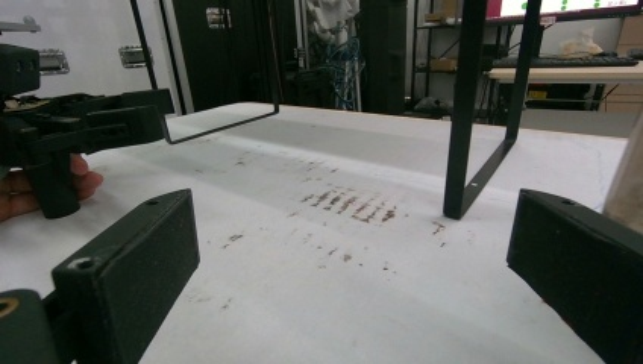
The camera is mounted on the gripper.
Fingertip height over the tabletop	0.065 metres.
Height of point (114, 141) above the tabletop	0.063 metres.
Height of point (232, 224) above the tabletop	0.000 metres.
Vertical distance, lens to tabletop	0.116 metres.
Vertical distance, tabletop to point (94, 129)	0.073 metres.
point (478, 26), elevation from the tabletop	0.117 metres.
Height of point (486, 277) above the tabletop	0.000 metres.
